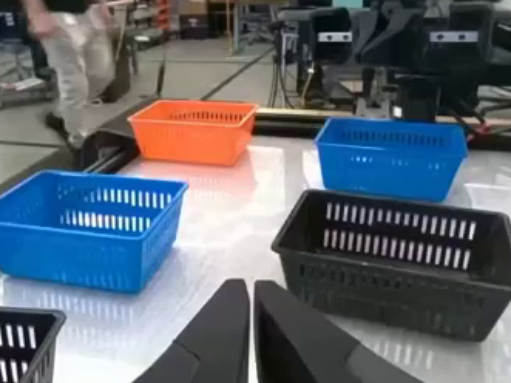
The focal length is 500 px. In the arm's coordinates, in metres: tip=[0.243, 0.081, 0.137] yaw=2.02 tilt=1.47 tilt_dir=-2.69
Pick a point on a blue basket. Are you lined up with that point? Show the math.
Blue basket: at (102, 244)
Spot straight below the gripper: below the image
Gap right in the image ≈ -0.109 m
Gap up in the image ≈ 0.301 m
Image right, in the arm's axes = (cos(yaw), sin(yaw)) = (cos(2.02), sin(2.02)) = (-0.434, 0.901)
Image up, in the arm's axes = (-sin(yaw), cos(yaw)) = (-0.901, -0.434)
Move = gap right × image right + gap up × image up = -0.109 × (-0.434, 0.901) + 0.301 × (-0.901, -0.434) = (-0.224, -0.229) m
New position = tip + move = (0.243, 0.081) + (-0.224, -0.229) = (0.019, -0.148) m
Length of the move = √((-0.224)² + (-0.229)²) = 0.320 m
Lined up (within 0.02 m)? 0.320 ≥ 0.02, so no
